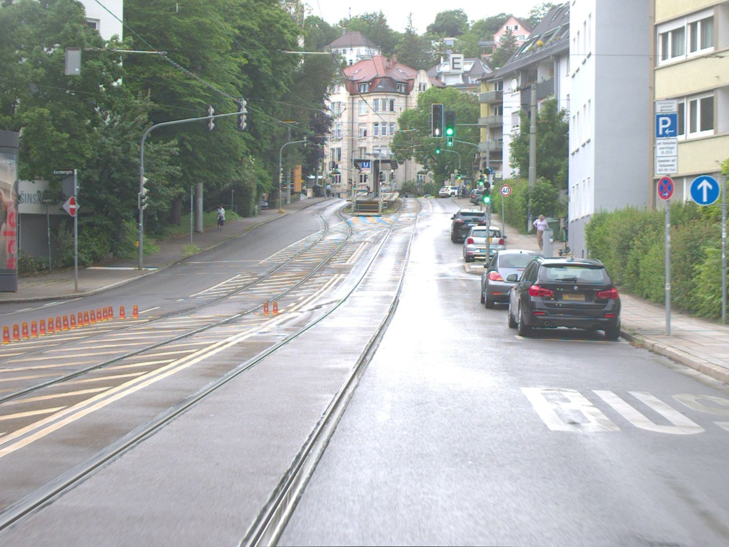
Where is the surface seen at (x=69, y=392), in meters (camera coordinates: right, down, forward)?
(-3.02, 1.20, 15.99)

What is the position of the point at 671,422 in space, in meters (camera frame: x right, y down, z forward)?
(2.79, 1.35, 14.16)

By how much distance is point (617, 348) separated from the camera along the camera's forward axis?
24140 mm

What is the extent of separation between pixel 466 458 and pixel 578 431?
7.10 feet

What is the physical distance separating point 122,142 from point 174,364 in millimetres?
39907

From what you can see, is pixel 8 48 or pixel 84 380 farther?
pixel 8 48

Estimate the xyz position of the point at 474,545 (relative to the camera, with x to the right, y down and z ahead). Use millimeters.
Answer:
(554, 1369, 7905)

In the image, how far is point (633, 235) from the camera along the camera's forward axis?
151ft

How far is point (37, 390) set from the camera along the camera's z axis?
661 inches

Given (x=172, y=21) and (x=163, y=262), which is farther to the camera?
(x=172, y=21)

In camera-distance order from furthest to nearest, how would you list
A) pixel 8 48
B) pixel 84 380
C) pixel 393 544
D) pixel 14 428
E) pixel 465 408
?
pixel 8 48
pixel 84 380
pixel 465 408
pixel 14 428
pixel 393 544

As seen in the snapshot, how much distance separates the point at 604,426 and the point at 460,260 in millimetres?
48226

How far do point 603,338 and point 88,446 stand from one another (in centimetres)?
1635

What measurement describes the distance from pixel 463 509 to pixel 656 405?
6.69m

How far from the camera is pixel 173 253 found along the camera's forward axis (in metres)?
66.9

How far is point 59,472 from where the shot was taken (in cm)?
1051

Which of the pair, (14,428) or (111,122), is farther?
(111,122)

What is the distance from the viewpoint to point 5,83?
48.3 m

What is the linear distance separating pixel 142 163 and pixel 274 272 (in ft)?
40.3

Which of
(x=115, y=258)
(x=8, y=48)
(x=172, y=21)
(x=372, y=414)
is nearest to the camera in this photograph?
(x=372, y=414)

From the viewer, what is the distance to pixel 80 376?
18503mm

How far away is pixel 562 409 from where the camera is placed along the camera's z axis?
14.8 meters

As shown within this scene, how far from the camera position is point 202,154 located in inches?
3053
